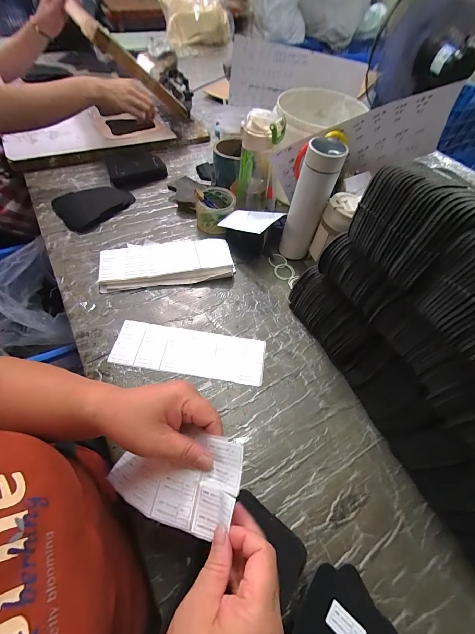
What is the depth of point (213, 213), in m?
0.610
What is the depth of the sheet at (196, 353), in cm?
46.3
